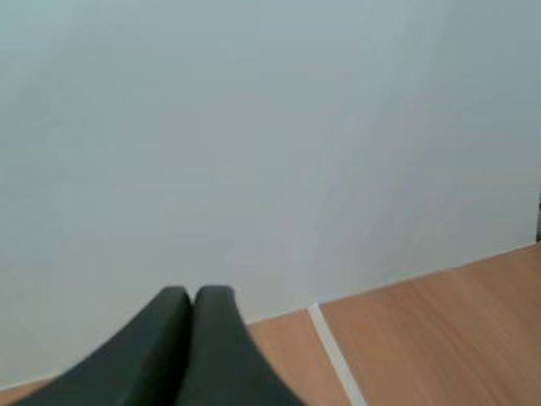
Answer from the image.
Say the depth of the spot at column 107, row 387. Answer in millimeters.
74 mm
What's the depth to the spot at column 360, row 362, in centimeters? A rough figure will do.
57 cm
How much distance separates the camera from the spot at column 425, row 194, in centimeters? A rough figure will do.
59 cm
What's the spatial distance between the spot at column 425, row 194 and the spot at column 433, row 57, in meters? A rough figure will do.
0.14 m
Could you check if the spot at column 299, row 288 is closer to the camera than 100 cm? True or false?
true
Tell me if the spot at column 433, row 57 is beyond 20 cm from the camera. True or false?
true
